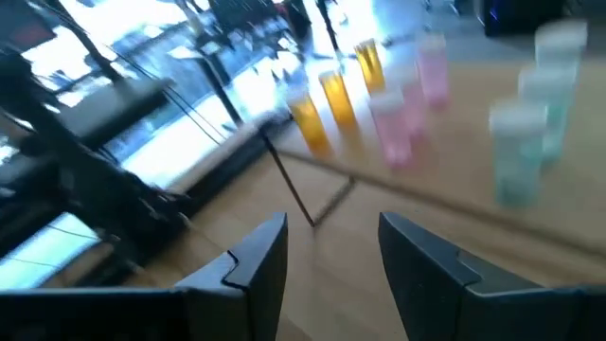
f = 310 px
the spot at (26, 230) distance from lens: 28.0 inches
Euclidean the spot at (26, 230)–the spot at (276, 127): 25.1 inches
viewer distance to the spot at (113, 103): 34.9 inches
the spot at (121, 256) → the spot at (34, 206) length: 15.5 inches
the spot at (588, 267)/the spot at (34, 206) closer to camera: the spot at (588, 267)
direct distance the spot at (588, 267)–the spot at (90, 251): 30.4 inches
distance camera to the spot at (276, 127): 27.2 inches
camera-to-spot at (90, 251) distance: 23.9 inches
